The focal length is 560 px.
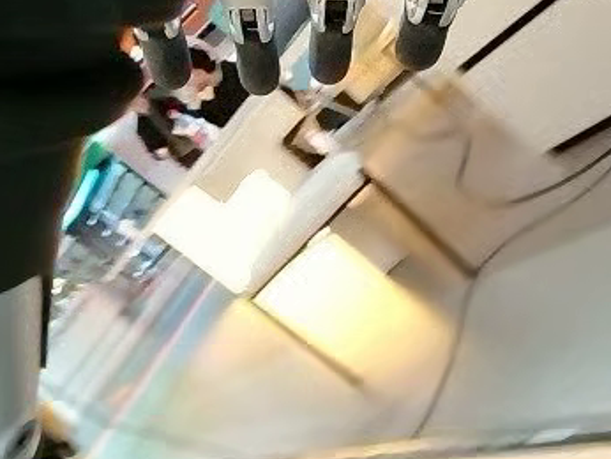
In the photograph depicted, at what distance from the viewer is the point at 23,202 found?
0.074 m

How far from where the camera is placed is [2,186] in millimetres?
69

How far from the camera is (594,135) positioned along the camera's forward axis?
4.815 feet

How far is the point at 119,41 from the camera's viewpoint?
0.069 m

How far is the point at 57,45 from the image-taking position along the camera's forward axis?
2.34 inches

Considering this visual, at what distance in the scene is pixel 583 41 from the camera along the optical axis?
4.015 feet

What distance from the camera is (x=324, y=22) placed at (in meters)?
0.157

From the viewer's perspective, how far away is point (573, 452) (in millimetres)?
184

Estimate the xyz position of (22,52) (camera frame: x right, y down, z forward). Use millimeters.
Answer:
(-30, -19, 57)

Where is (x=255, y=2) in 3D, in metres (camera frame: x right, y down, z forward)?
(-0.013, -0.060, 0.145)

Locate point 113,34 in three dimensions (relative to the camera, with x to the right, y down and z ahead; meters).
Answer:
(-0.023, -0.024, 0.066)

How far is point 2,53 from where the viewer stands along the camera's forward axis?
0.182 ft
